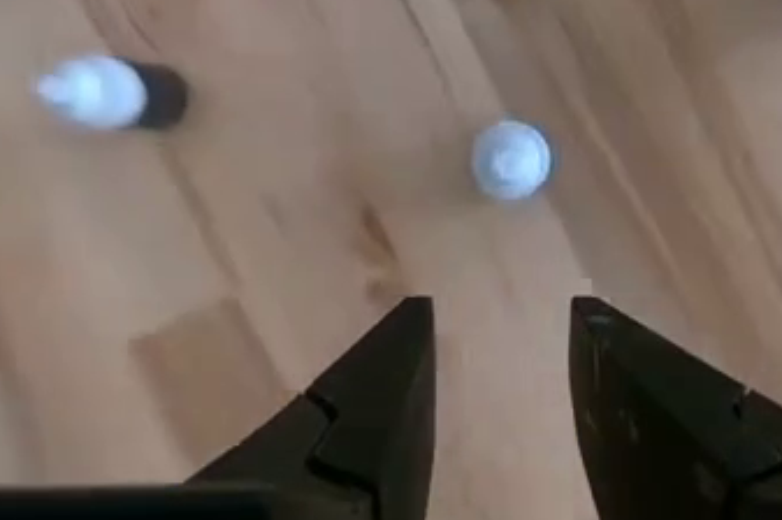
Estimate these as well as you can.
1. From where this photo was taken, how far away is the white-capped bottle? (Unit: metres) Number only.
0.161
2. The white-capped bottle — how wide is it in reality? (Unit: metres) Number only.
0.018
